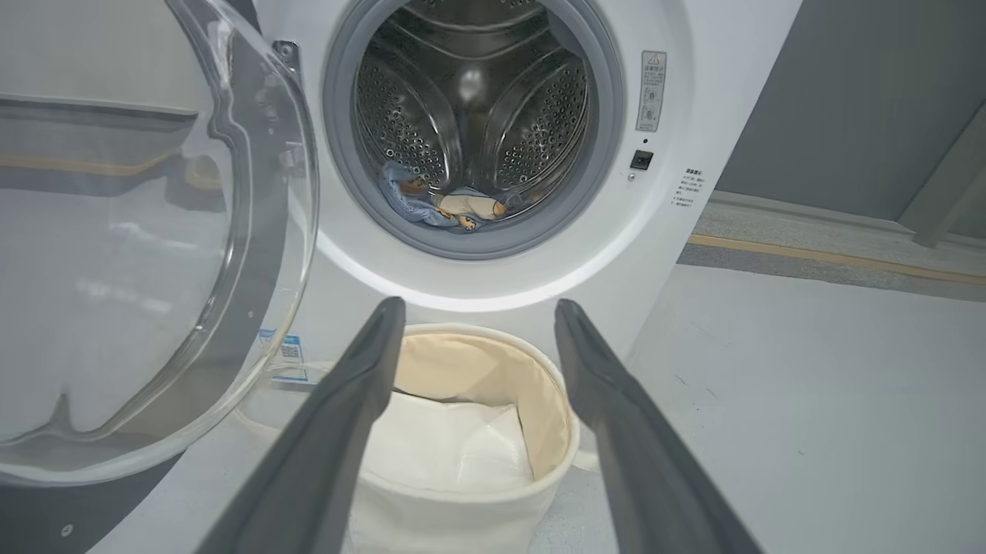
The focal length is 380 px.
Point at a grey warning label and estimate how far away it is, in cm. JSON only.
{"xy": [652, 91], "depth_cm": 40.5}
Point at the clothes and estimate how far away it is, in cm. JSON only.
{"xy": [440, 203], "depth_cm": 54.2}
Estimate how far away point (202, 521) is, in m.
0.47
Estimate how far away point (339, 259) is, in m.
0.50
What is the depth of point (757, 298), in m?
1.18
